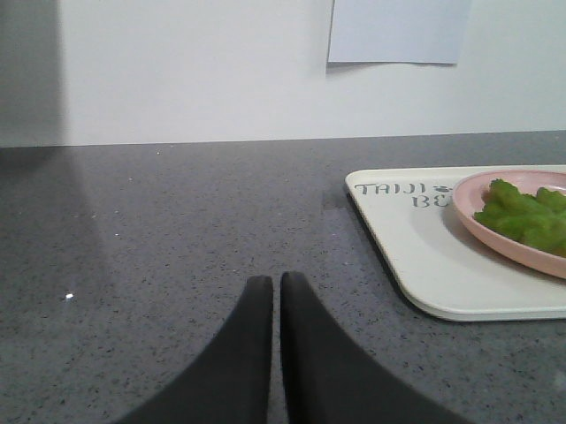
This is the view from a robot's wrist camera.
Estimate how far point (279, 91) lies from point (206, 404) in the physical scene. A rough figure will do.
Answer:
Roughly 0.65 m.
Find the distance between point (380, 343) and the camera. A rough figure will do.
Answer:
Roughly 0.27 m.
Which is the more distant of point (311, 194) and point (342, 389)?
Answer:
Point (311, 194).
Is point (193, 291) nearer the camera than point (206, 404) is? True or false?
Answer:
False.
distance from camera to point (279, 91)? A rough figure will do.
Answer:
Roughly 0.68 m.
